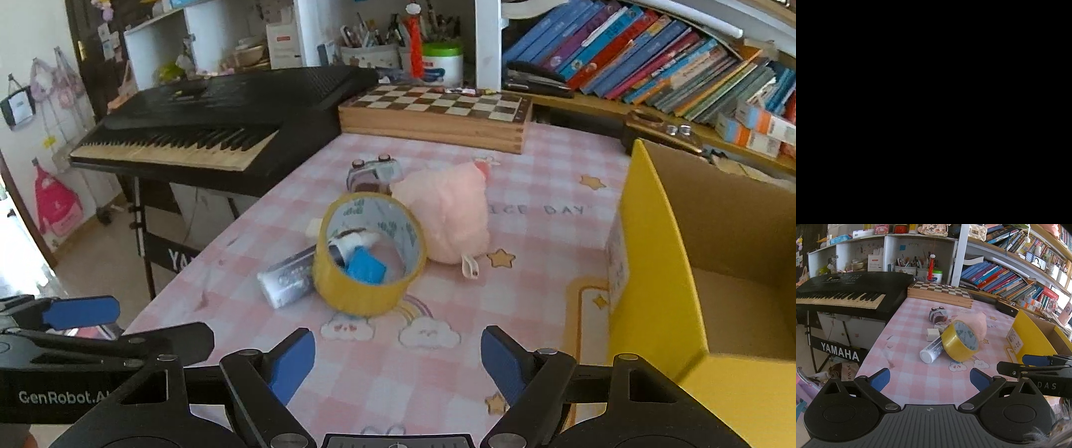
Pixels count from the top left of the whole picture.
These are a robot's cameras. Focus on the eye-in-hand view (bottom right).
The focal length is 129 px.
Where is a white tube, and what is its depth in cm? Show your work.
Location: (932, 350)
Edge pixels: (921, 360), (942, 344)
Span in pixels = sqrt((942 - 921)^2 + (360 - 344)^2) = 26 px
Real span: about 5.6 cm
Distance = focal length * real span / span in pixels = 129 * 5.6 / 26 = 27.8 cm
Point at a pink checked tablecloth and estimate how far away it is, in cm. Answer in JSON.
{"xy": [916, 379], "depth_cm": 23.7}
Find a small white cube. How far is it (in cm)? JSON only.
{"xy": [932, 334], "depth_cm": 31.7}
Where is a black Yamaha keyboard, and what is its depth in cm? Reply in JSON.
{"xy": [848, 293], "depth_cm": 48.1}
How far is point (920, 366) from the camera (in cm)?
26.2
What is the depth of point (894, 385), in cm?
21.8
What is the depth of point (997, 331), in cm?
42.1
